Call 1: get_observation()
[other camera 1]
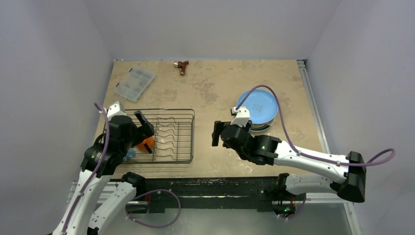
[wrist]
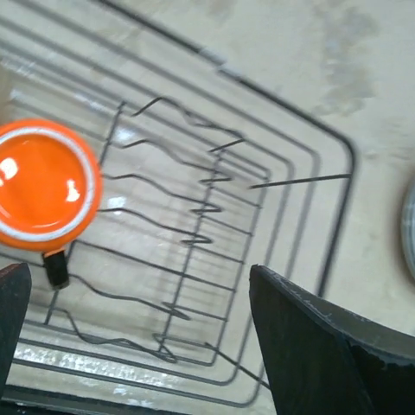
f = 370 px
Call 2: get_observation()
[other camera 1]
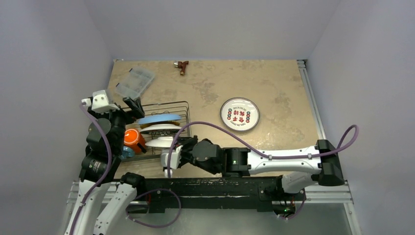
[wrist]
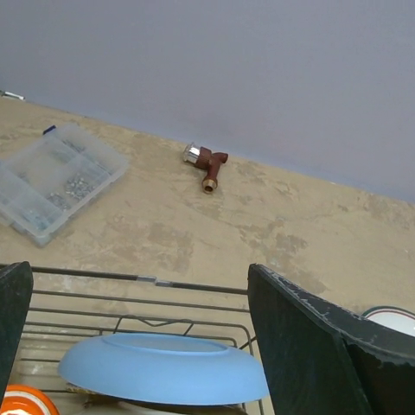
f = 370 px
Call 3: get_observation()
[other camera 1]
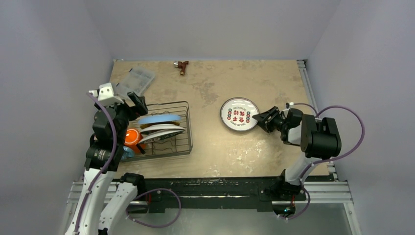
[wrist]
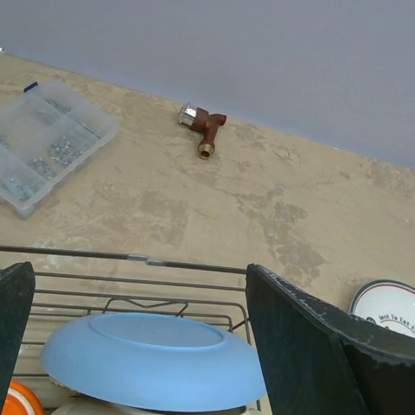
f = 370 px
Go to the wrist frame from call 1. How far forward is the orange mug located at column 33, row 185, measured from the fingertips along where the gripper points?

Approximately 83 millimeters.

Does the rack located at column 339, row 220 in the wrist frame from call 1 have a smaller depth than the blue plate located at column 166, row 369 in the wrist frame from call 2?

No.

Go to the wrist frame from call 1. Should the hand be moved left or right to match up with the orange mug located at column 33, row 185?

Left.

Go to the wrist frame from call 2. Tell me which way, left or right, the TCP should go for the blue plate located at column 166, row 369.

Right.

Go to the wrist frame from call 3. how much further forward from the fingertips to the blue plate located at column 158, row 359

Approximately 14 millimeters.

